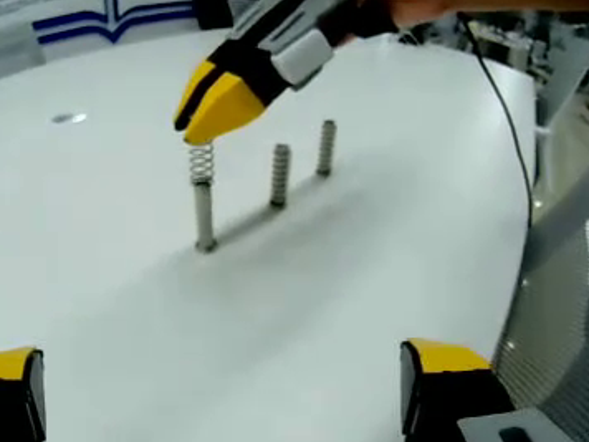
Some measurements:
(1) Quick one: depth of pixel [252, 389]?
Solution: ~17.8 centimetres
(2) Quick one: depth of pixel [177, 0]?
Solution: ~207.5 centimetres
(3) Quick one: depth of pixel [290, 80]?
Solution: ~18.4 centimetres
(4) Quick one: depth of pixel [472, 171]?
Solution: ~40.9 centimetres
(5) Quick one: depth of pixel [391, 73]?
Solution: ~78.6 centimetres
(6) Quick one: depth of pixel [86, 429]?
Solution: ~13.7 centimetres
